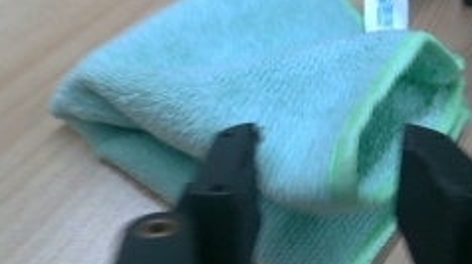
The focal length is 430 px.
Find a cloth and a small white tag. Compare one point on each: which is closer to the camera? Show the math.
Cloth: at (334, 72), depth: about 15.3 cm
Small white tag: at (387, 2), depth: about 19.8 cm
Comparison: 15.3 < 19.8
Closer to the camera: cloth
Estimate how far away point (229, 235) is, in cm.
8.0
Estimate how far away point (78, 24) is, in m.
0.19
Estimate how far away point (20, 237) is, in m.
0.14
